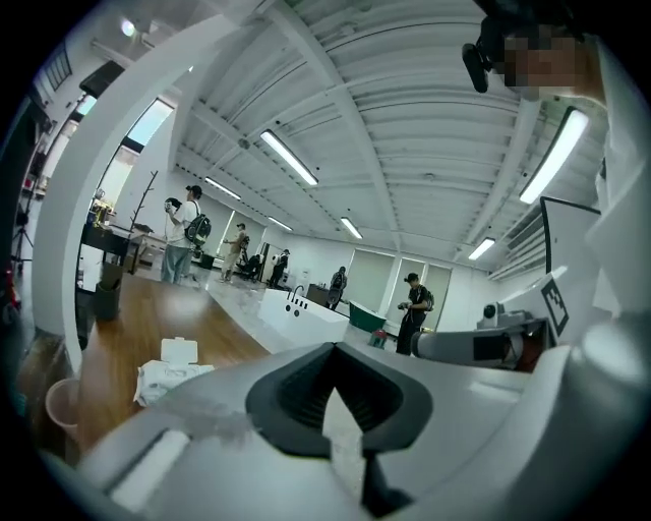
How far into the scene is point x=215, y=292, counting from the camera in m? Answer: 2.8
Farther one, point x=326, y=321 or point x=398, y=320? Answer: point x=398, y=320
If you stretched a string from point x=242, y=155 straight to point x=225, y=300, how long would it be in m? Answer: 2.9
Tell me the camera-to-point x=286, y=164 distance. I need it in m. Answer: 2.5
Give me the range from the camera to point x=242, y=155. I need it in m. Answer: 2.5
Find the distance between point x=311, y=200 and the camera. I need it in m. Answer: 3.5
